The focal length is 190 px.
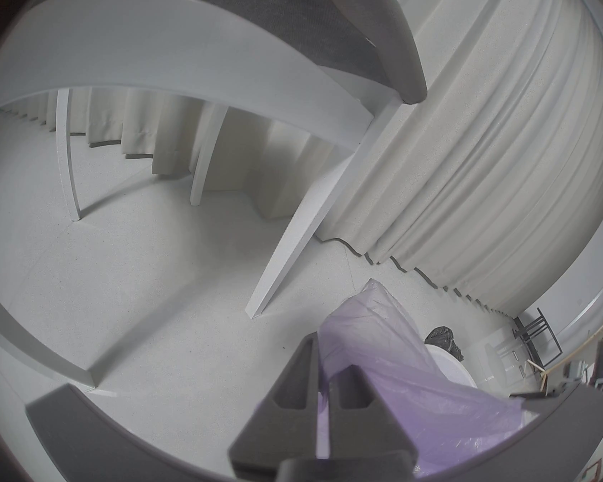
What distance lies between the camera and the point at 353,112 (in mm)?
117

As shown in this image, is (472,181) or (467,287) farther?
(467,287)

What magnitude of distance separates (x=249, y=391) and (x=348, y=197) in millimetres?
548

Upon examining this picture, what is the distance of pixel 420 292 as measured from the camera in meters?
0.790

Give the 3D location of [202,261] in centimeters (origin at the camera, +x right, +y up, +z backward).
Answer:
(-23.1, -4.7, -40.7)

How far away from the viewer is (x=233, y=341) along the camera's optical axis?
1.024 ft

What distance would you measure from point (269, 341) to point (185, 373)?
167mm

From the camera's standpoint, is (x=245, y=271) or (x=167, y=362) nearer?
(x=167, y=362)

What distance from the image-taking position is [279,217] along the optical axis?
0.671 metres

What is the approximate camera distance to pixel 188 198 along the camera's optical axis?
1.695 feet

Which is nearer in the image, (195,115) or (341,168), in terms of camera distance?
(341,168)

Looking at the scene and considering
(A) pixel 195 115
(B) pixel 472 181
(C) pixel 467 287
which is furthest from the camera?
(C) pixel 467 287

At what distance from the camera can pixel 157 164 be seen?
45.4cm

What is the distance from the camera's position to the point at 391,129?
1.392 ft

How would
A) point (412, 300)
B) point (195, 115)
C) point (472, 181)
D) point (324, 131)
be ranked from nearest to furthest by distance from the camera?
1. point (324, 131)
2. point (195, 115)
3. point (472, 181)
4. point (412, 300)

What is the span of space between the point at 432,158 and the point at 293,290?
573mm

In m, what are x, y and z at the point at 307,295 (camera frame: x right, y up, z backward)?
(0.016, -0.146, -0.486)

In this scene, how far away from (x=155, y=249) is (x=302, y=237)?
361 millimetres

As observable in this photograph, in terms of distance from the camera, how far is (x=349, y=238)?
698mm

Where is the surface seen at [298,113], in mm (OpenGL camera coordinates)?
(-3, 76, -97)

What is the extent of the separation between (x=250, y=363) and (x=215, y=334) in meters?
0.084

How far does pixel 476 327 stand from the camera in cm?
81.4

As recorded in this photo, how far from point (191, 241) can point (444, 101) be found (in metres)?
0.825
